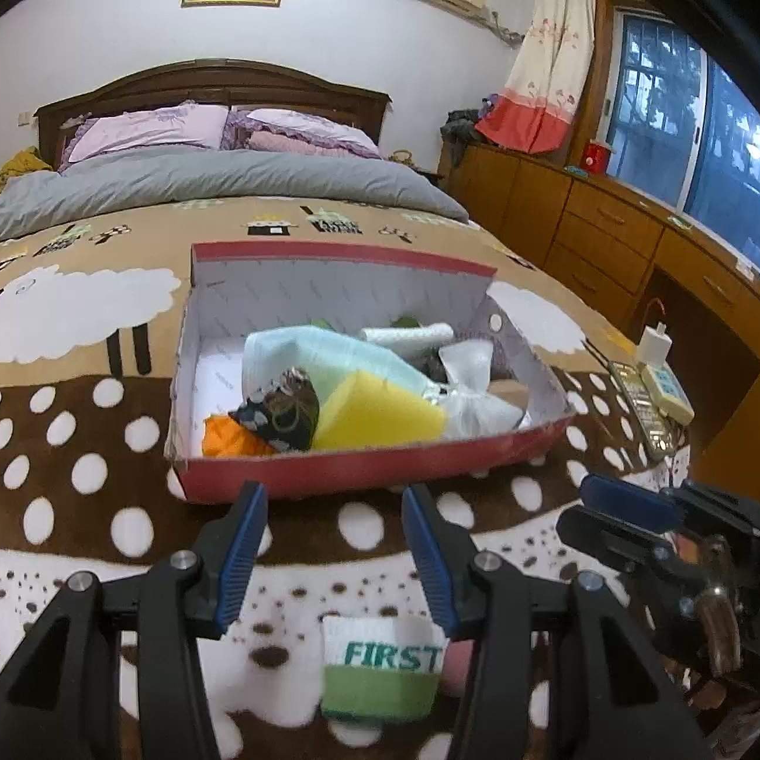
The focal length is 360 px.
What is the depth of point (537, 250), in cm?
141.2
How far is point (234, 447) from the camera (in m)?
0.19
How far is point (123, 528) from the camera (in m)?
0.17
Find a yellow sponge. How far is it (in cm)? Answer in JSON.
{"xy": [368, 410], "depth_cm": 18.2}
